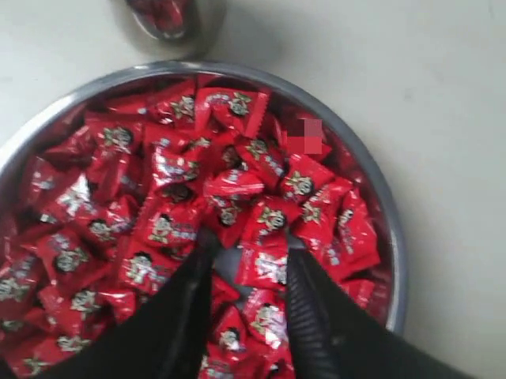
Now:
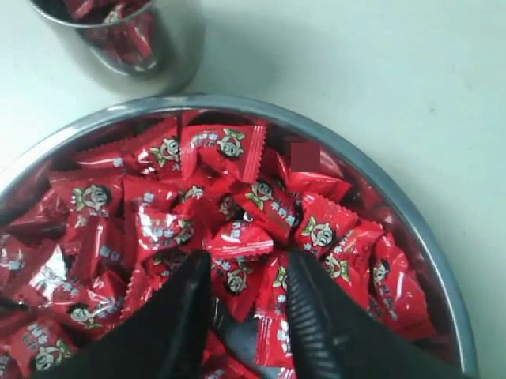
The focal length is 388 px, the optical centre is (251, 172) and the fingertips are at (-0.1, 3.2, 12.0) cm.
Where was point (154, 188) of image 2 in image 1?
[170, 135]
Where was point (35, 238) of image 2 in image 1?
[65, 165]
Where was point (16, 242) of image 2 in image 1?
[49, 166]
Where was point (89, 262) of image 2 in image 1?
[111, 187]
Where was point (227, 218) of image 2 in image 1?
[227, 165]
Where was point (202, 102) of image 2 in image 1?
[219, 69]
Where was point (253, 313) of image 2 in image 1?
[238, 244]
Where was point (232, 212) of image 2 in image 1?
[232, 161]
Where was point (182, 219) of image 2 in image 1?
[191, 161]
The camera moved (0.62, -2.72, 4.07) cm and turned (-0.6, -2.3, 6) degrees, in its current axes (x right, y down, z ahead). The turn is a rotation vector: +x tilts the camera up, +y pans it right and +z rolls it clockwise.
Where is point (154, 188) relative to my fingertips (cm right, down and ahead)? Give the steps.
Match in image 1: (170, 135)
Lens distortion: small
Corrected for the turn = (170, 135) rotated by (0.6, 2.3, -6) degrees = (182, 139)
Disparity in y = 139 - 188 = -49 px
Pixels from centre = 139 - 172 = -33 px
Depth = (focal length · move down - pixels from centre · move ahead) / disparity = (388 · (-2.72) - (-33) · 4.07) / (-49) = (-1055.36 - (-134.31)) / (-49) = -921.05 / (-49) = 18.8 cm
Right of the camera = (x - centre x) · depth / focal length = (154 - 251) · 18.8 / 388 = -4.7 cm
Down from the camera = (y - centre y) · depth / focal length = (188 - 172) · 18.8 / 388 = 0.8 cm
From the fingertips = (right, down, depth) - fingertips = (-4.7, 0.8, 18.8) - (-0.1, 3.2, 12.0) = (-4.6, -2.4, 6.8) cm
Would closing now pinch that exact spot? no
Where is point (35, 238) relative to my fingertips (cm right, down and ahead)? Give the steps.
Match in image 1: (65, 165)
Lens distortion: small
Corrected for the turn = (65, 165) rotated by (0.6, 2.3, -6) degrees = (84, 179)
Disparity in y = 179 - 238 = -59 px
Pixels from centre = 179 - 172 = 7 px
Depth = (focal length · move down - pixels from centre · move ahead) / disparity = (388 · (-2.72) - 7 · 4.07) / (-59) = (-1055.36 - 28.49) / (-59) = -1083.85 / (-59) = 18.4 cm
Right of the camera = (x - centre x) · depth / focal length = (35 - 251) · 18.4 / 388 = -10.2 cm
Down from the camera = (y - centre y) · depth / focal length = (238 - 172) · 18.4 / 388 = 3.1 cm
From the fingertips = (right, down, depth) - fingertips = (-10.2, 3.1, 18.4) - (-0.1, 3.2, 12.0) = (-10.1, -0.1, 6.4) cm
Would closing now pinch that exact spot? no
